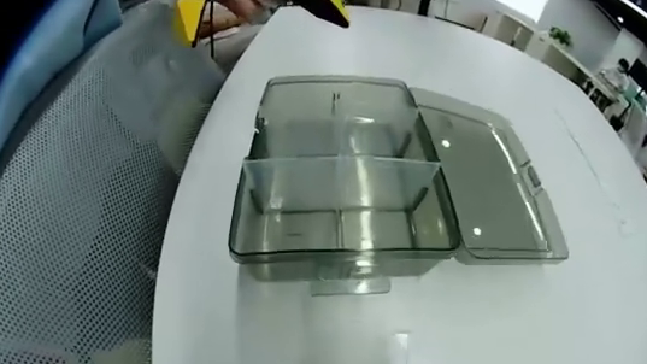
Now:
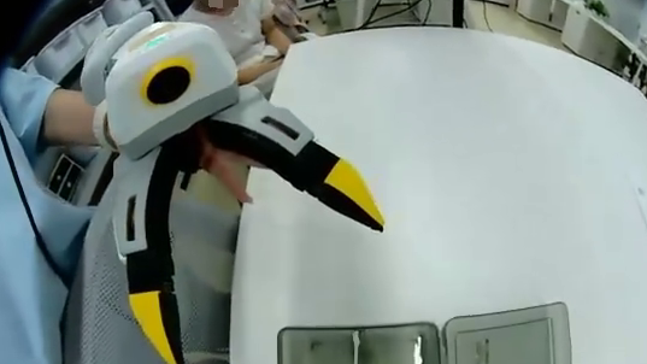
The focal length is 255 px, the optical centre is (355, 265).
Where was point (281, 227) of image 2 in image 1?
[266, 75]
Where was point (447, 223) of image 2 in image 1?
hidden
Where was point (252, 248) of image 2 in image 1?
[237, 87]
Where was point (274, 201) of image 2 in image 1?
[261, 66]
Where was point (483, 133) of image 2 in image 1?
[429, 57]
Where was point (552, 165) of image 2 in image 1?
[483, 81]
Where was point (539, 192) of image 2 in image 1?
[472, 87]
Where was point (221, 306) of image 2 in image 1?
[190, 130]
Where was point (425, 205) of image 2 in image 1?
[384, 73]
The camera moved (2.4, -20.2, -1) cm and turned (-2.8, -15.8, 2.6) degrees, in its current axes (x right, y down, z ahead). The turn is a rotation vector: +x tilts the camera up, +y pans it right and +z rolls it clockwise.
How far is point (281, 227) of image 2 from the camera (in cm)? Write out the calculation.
Same point in image 1: (266, 75)
Lens distortion: too large to triangulate
Depth ≈ 25.8 cm
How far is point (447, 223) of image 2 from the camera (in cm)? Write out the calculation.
Same point in image 1: hidden, so can't triangulate
Depth ≈ 22.8 cm
